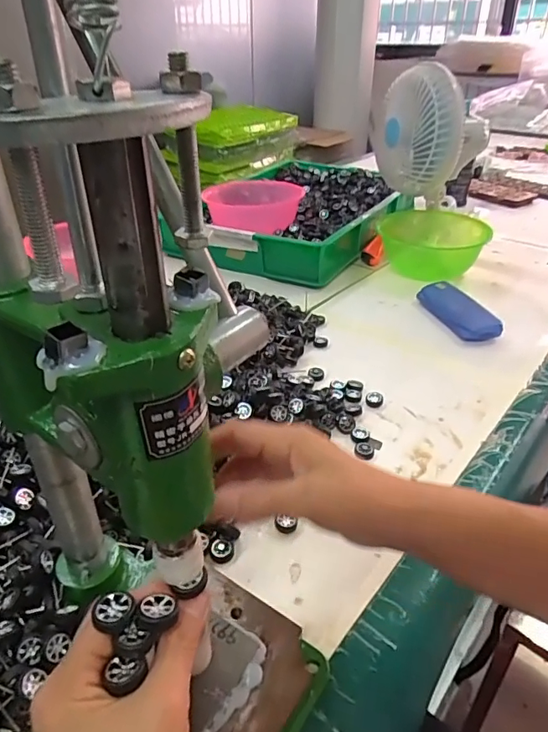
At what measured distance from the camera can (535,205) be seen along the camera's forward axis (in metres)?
1.228

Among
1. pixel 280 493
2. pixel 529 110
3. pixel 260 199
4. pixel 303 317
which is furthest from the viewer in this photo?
pixel 529 110

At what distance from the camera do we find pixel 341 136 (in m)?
2.567

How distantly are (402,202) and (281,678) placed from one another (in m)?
0.963

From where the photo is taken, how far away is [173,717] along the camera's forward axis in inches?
8.86

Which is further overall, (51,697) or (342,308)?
(342,308)

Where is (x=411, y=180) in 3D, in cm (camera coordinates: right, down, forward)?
(23.9, -32.2, 87.1)

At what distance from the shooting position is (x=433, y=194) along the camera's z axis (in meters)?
0.925

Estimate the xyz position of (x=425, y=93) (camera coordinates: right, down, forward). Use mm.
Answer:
(238, -429, 784)

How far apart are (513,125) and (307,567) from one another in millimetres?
2211

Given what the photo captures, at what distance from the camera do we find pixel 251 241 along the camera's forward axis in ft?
2.754

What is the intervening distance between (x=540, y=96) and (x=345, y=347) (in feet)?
7.051

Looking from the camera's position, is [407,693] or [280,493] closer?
[280,493]

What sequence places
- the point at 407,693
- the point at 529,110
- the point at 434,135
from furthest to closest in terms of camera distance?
the point at 529,110 → the point at 434,135 → the point at 407,693

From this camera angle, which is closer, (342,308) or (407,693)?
(407,693)

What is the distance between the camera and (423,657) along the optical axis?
36.8 centimetres

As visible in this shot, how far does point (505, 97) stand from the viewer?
7.033 feet

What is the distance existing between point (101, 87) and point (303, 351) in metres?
0.538

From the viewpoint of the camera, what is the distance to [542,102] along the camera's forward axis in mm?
2120

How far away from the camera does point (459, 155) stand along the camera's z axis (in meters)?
0.875

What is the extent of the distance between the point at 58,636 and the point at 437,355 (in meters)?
0.529

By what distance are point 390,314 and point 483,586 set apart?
0.501 meters

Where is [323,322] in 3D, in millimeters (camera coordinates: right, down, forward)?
(71, -64, 738)
